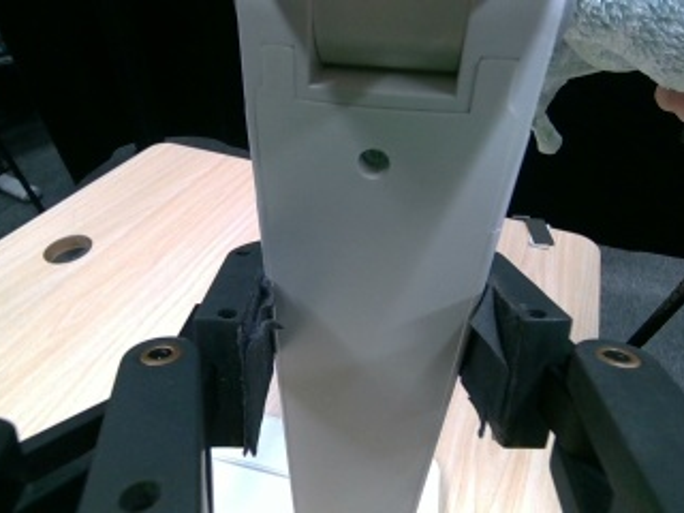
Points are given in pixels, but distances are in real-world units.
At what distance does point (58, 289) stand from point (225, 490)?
272 millimetres

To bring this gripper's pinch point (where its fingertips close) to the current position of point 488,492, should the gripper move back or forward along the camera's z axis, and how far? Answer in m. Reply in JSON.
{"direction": "forward", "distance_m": 0.187}

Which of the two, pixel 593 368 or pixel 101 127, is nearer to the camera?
pixel 593 368

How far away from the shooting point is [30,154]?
1.904 m

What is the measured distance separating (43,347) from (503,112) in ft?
1.409

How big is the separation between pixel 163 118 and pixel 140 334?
1.379m

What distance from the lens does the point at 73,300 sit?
16.67 inches

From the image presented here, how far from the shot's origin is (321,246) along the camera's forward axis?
80 millimetres

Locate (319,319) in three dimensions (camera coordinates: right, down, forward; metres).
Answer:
(-0.004, 0.012, 0.090)

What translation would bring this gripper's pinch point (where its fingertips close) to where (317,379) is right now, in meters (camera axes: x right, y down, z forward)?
(-0.010, 0.019, -0.014)

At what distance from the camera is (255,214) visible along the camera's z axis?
20.83 inches

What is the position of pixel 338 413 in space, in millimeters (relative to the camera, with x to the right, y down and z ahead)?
(-1, 37, 110)

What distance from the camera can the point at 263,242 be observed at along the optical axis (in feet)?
0.271

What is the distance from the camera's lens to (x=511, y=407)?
78mm

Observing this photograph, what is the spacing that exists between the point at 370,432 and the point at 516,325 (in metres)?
0.054

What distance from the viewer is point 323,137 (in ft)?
0.224

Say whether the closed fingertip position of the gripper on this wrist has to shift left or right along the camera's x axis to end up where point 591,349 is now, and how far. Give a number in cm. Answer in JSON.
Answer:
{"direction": "right", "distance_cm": 3.3}

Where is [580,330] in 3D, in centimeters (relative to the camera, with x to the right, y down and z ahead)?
(20.5, 6.4, 40.8)

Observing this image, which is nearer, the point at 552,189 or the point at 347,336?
the point at 347,336

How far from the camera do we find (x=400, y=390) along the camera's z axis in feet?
0.324

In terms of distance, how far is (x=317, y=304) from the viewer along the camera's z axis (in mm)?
88

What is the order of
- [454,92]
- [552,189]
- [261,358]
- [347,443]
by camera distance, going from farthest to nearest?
[552,189] → [347,443] → [261,358] → [454,92]

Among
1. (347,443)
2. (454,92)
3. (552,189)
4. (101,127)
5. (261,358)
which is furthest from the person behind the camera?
(101,127)

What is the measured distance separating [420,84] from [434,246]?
2.6cm

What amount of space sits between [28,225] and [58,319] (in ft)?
0.584

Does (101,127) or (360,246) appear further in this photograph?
(101,127)

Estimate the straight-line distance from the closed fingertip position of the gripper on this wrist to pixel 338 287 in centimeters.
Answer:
3.0
